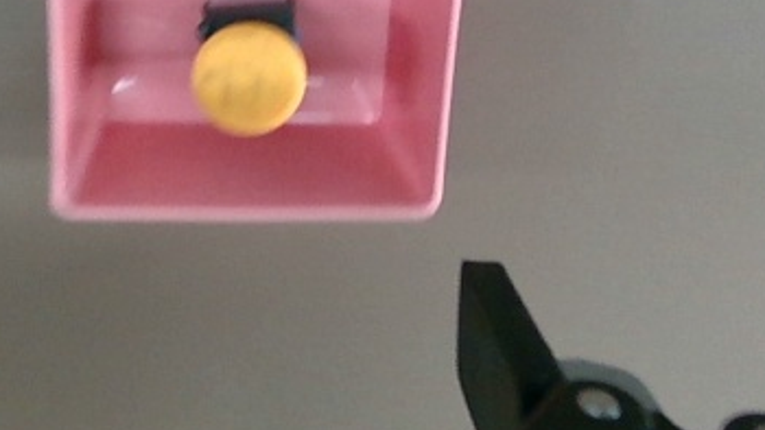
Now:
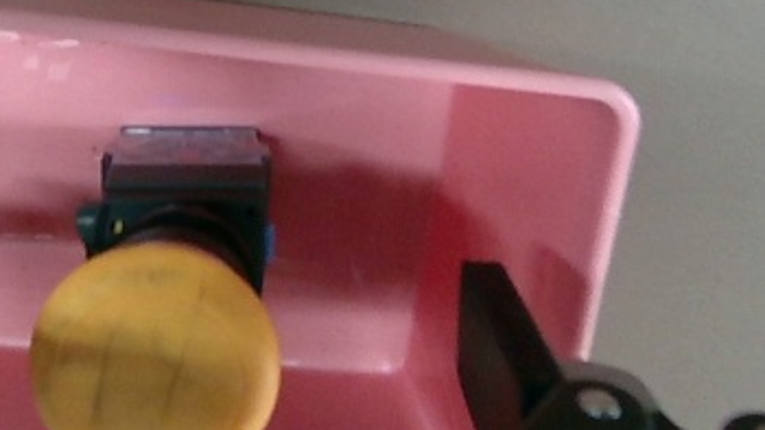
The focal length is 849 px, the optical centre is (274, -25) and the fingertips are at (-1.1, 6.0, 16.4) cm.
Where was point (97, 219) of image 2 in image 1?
[208, 25]
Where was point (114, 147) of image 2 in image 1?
out of view
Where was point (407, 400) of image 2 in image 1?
[383, 135]
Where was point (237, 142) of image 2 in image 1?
out of view
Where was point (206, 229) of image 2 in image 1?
[265, 20]
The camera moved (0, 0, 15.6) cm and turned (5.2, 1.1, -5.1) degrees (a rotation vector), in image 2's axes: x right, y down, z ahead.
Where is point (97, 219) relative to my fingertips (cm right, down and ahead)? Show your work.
In image 1: (208, 25)
Lens distortion: small
Corrected for the turn = (208, 25) rotated by (-5.2, -1.1, 5.1) degrees = (183, 96)
Disparity in y = 96 - 219 = -123 px
Pixels from centre = 96 - (-25) = 121 px
Depth = (focal length * move down - pixels from centre * move ahead) / disparity = (849 * 0 - 121 * 15.6) / (-123) = (0 - 1887.6) / (-123) = -1887.6 / (-123) = 15.3 cm
Right of the camera = (x - centre x) * depth / focal length = (97 - 274) * 15.3 / 849 = -3.2 cm
Down from the camera = (y - centre y) * depth / focal length = (219 - (-25)) * 15.3 / 849 = 4.4 cm
From the fingertips = (right, down, depth) - fingertips = (-3.2, 4.4, 15.3) - (-1.1, 6.0, 16.4) = (-2.1, -1.6, -1.1) cm
Between the fingers? maybe
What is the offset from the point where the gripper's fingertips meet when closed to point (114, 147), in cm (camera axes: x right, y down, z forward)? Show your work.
In image 1: out of view, so can't triangulate
Depth: about 18.9 cm
Right of the camera = (x - centre x) * depth / focal length = (114 - 274) * 18.9 / 849 = -3.6 cm
Down from the camera = (y - centre y) * depth / focal length = (147 - (-25)) * 18.9 / 849 = 3.8 cm
From the fingertips = (right, down, depth) - fingertips = (-3.6, 3.8, 18.9) - (-1.1, 6.0, 16.4) = (-2.5, -2.2, 2.5) cm
Between the fingers? no
